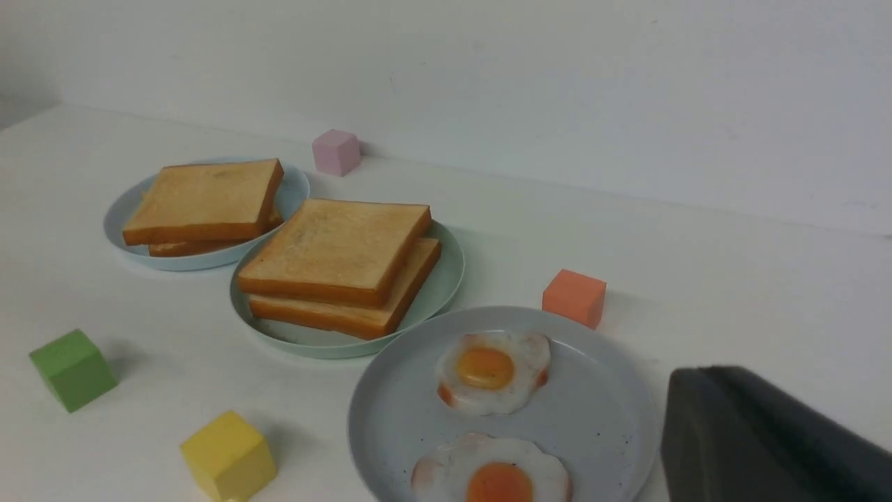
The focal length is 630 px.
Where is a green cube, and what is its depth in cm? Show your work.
Position in the image: (72, 369)
Edges: (55, 340), (93, 399)
Size in the image = √((93 - 55)² + (399 - 340)²) = 70 px
True size ≈ 4.8 cm
Distance from the camera = focal length × true size / size in the image = 630 × 4.8 / 70 = 43.2 cm
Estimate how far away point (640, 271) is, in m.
0.527
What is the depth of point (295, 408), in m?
0.423
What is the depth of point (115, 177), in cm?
70.1
